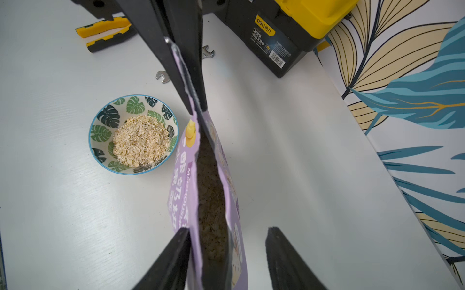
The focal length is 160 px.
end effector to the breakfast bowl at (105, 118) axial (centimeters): 17.6
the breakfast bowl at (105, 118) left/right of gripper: left
